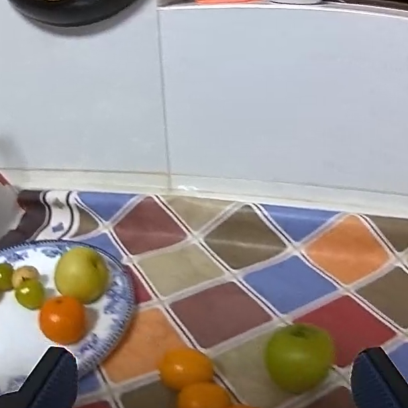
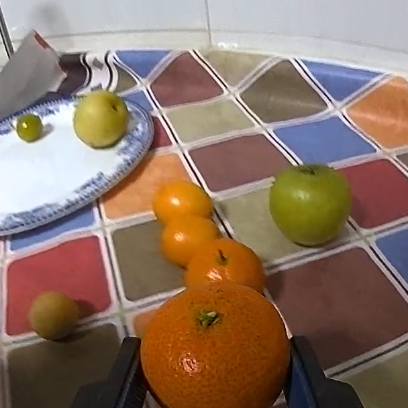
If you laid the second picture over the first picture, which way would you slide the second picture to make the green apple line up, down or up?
Down

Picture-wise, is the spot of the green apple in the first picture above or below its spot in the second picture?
Below

